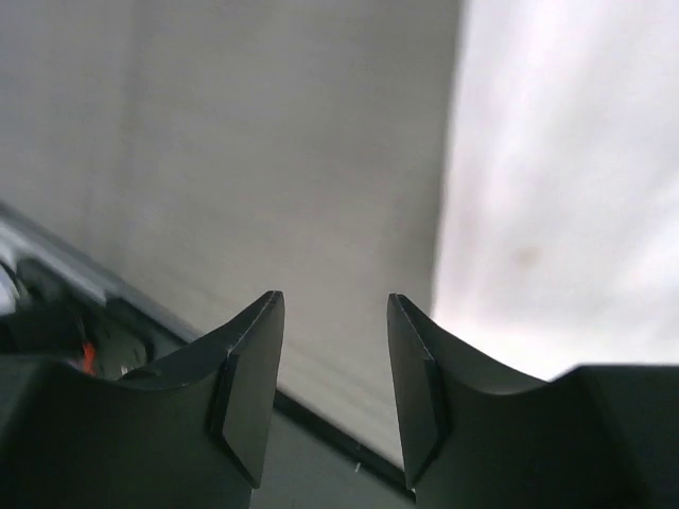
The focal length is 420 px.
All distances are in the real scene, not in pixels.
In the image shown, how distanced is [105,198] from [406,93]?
10.15 inches

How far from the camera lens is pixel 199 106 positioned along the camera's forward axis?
27.0 cm

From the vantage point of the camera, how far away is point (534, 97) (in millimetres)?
183

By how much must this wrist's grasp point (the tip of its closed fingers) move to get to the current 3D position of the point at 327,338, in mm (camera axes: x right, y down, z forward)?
(-6, 35, 109)

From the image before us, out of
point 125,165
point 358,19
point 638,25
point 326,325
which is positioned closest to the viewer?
point 638,25

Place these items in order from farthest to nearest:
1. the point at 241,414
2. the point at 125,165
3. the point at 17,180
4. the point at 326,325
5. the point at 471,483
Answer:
the point at 17,180
the point at 125,165
the point at 326,325
the point at 241,414
the point at 471,483

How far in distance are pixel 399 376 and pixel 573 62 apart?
15.3 cm

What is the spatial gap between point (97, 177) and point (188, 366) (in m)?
0.315

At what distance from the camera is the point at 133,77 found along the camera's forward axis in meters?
0.293

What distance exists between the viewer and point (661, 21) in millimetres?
160

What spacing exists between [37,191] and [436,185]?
1.196 ft

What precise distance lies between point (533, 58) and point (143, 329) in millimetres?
319

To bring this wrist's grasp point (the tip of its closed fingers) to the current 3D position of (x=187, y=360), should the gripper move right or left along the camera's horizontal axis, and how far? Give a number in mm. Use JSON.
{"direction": "left", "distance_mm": 28}

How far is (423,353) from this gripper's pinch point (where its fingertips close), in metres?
0.064

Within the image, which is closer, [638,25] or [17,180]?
[638,25]

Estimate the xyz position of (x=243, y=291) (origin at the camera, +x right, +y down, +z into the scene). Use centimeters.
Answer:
(-6.7, 2.5, 28.3)

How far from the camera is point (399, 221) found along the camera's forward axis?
0.731ft

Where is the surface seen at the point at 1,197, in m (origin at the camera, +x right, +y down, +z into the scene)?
(-0.334, -0.055, 0.405)

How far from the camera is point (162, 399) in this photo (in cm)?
5.0

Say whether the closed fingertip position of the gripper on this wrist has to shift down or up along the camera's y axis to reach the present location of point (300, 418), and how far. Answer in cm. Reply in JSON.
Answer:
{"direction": "down", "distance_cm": 9.3}

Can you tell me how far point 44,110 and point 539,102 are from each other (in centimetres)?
38.2

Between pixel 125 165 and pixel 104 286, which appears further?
pixel 104 286

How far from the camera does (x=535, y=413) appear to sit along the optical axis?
43 mm

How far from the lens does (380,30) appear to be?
20.8 centimetres

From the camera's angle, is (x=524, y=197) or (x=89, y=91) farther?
(x=89, y=91)

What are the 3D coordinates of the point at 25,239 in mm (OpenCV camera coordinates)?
(-298, -14, 388)

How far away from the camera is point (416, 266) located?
0.223 m
